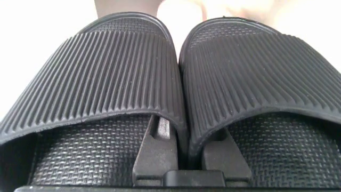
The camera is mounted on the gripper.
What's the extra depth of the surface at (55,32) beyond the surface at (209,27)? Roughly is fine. ~105 mm
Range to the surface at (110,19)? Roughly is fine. ~159 mm
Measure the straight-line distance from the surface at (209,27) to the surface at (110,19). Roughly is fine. ~90 mm
